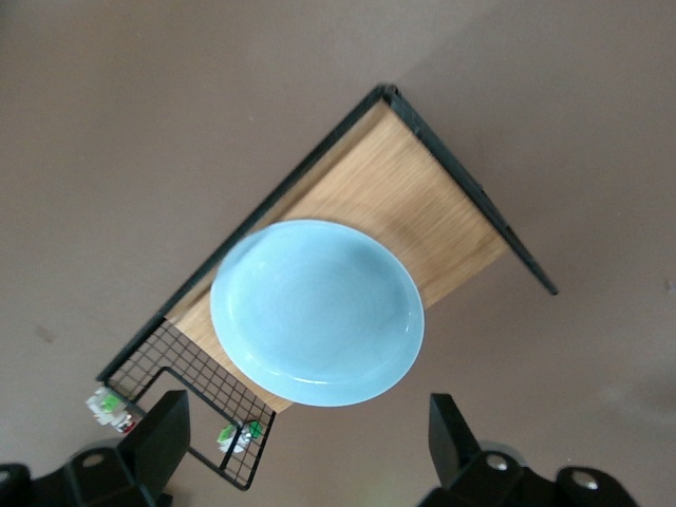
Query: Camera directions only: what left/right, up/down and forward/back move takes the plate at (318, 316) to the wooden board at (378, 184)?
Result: right by 0.049 metres, up by 0.110 metres, back by 0.059 metres
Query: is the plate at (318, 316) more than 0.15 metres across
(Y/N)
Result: Y
